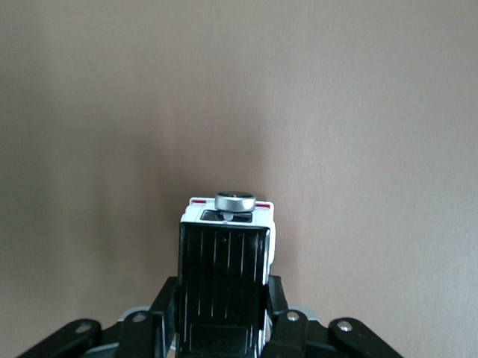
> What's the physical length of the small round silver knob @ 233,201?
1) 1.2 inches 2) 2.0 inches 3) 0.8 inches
3
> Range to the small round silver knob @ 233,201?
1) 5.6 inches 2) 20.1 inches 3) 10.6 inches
1
